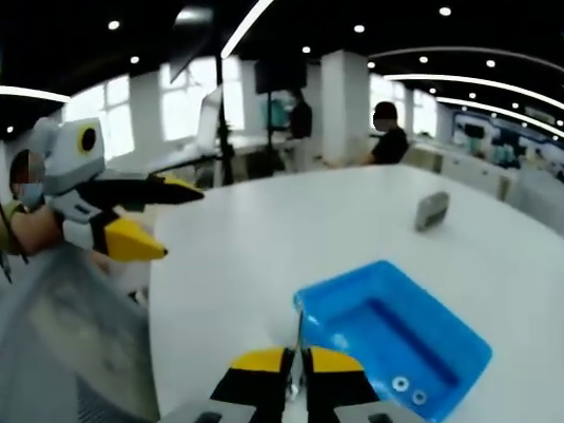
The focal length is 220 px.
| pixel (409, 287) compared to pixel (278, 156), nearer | Pixel (409, 287) |
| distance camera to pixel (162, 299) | 10.3 inches |
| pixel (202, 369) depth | 6.6 inches |
